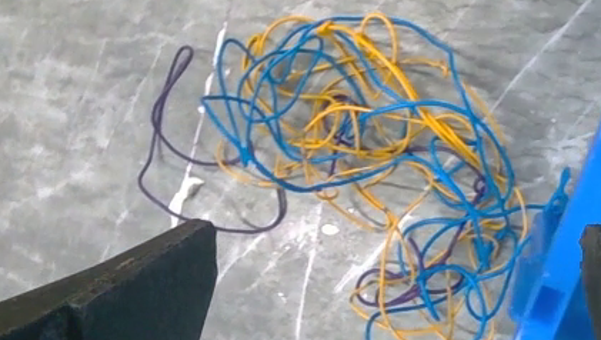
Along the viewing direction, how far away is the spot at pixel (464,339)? Approximately 30.0 cm.
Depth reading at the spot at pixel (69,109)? Approximately 37.2 cm.
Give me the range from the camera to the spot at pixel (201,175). Approximately 34.5 cm.
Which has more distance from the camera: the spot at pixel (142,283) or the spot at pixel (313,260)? The spot at pixel (313,260).
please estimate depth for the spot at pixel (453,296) Approximately 30.0 cm.
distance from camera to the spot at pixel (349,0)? Approximately 30.2 cm.
